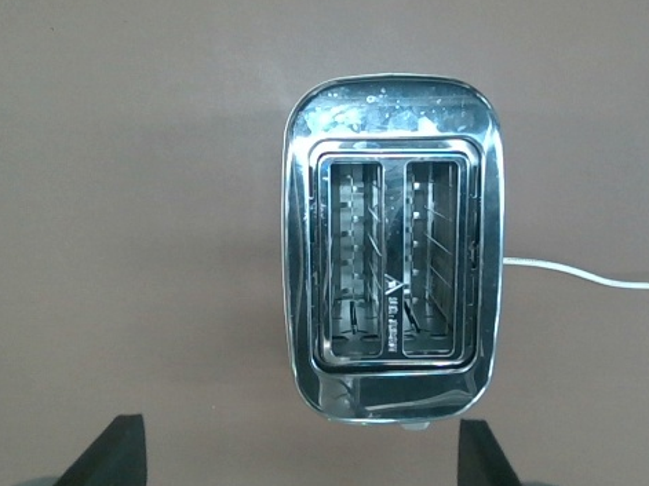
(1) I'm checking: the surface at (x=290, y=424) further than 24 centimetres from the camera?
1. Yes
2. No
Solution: 1. Yes
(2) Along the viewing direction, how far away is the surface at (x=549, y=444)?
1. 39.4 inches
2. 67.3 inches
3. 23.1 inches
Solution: 3. 23.1 inches
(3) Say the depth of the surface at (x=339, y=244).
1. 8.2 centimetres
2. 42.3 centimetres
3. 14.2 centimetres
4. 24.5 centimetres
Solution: 2. 42.3 centimetres
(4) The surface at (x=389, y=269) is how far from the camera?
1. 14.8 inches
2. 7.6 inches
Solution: 1. 14.8 inches
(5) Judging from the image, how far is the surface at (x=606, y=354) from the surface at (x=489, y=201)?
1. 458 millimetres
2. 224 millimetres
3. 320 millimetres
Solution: 3. 320 millimetres
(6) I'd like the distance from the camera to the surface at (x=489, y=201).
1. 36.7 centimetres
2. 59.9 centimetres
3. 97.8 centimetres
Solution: 1. 36.7 centimetres
